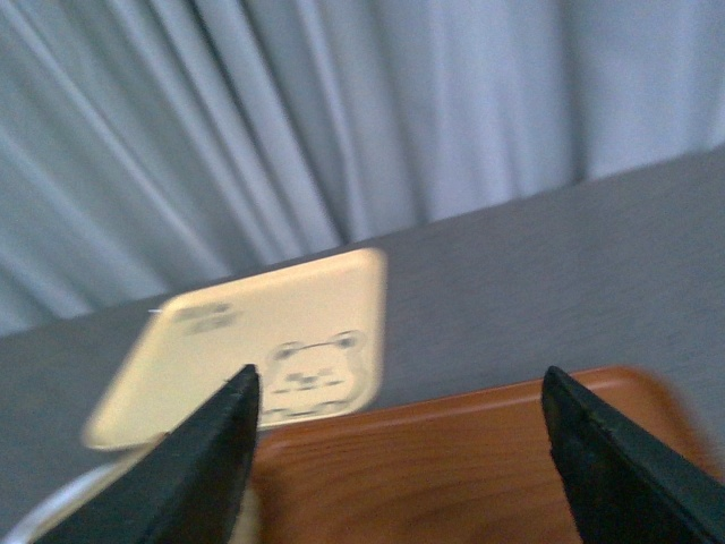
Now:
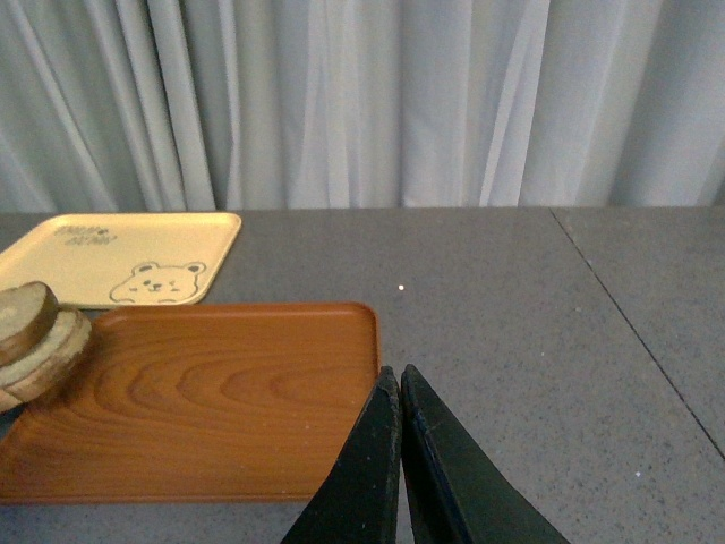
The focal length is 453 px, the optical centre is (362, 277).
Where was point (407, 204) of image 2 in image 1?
[596, 174]
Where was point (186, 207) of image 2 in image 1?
[305, 251]
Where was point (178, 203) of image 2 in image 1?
[294, 247]
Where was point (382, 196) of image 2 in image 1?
[554, 172]
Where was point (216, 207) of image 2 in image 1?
[342, 243]
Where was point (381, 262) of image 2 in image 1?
[605, 276]
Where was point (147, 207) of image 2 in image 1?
[260, 262]
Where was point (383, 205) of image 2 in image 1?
[558, 185]
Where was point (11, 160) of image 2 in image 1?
[110, 249]
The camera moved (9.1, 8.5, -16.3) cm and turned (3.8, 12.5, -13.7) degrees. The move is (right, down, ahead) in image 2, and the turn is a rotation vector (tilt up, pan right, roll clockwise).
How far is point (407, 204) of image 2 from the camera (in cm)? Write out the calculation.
Same point in image 1: (596, 174)
Lens distortion: small
Without the rotation = (596, 174) rotated by (-3.8, -12.5, 13.7) degrees = (493, 254)
Shift in x = 493 − 407 = 86 px
Pixels from centre = 493 − 362 = 131 px
Depth = (focal length × move right − pixels from centre × move ahead) ÷ shift = (453 × 9.1 − 131 × (-16.3)) ÷ 86 = (4122.3 − (-2135.3)) ÷ 86 = 6257.6 ÷ 86 = 72.8 cm
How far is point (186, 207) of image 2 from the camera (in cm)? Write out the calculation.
Same point in image 1: (305, 251)
Lens distortion: small
Without the rotation = (305, 251) rotated by (-3.8, -12.5, 13.7) degrees = (206, 255)
Shift in y = 255 − 207 = 48 px
Pixels from centre = 255 − 277 = -22 px
Depth = (focal length × move down − pixels from centre × move ahead) ÷ shift = (453 × 8.5 − (-22) × (-16.3)) ÷ 48 = (3850.5 − 358.6) ÷ 48 = 3491.9 ÷ 48 = 72.7 cm
